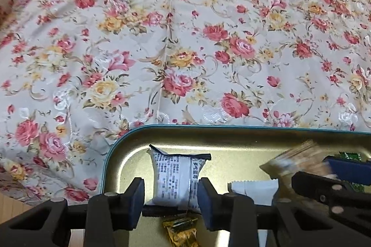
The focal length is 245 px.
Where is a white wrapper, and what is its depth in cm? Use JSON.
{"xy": [252, 188], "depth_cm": 19.9}
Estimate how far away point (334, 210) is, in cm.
10.9
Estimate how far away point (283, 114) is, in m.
0.222
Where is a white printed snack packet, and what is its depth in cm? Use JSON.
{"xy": [175, 175], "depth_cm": 19.0}
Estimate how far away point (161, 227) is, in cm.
19.7
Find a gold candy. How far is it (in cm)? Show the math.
Position in the image: (182, 233)
Opposite edges: (166, 234), (197, 231)
Span in pixels = sqrt((197 - 166)**2 + (234 - 231)**2) = 31 px
Actual span ~ 2.4 cm
Distance = focal length * actual span / span in pixels = 245 * 2.4 / 31 = 19.0 cm
